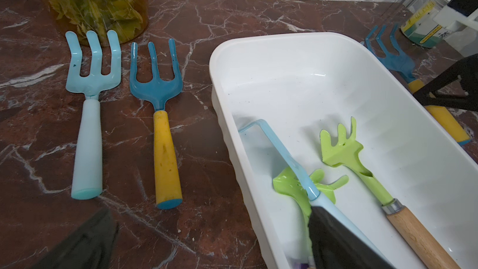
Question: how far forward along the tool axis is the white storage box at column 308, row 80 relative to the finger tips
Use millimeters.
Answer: The white storage box at column 308, row 80: 250 millimeters.

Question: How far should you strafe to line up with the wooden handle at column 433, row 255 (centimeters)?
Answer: 22.7 centimeters right, more or less.

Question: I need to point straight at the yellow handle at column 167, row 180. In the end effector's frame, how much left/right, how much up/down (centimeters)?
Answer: The gripper should go 4.2 centimeters left and 6.1 centimeters down.

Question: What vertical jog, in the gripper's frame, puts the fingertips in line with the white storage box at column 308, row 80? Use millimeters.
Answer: Go 26 millimeters down.

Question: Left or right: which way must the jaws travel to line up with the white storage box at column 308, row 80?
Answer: Right, no doubt.

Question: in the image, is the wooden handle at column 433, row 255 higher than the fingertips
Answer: No.

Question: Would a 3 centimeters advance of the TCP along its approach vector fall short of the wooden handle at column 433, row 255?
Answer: yes

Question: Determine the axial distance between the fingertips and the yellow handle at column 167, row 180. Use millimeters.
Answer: Estimated 80 millimeters.

